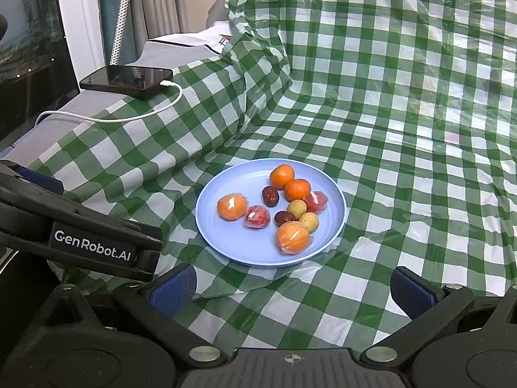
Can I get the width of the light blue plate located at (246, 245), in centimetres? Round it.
20 cm
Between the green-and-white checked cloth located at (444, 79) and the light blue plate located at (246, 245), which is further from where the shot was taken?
the green-and-white checked cloth
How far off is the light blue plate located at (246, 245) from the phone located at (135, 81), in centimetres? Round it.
29 cm
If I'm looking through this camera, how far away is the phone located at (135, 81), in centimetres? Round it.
37 cm
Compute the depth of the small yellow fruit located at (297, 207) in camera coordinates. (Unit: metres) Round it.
0.39 m
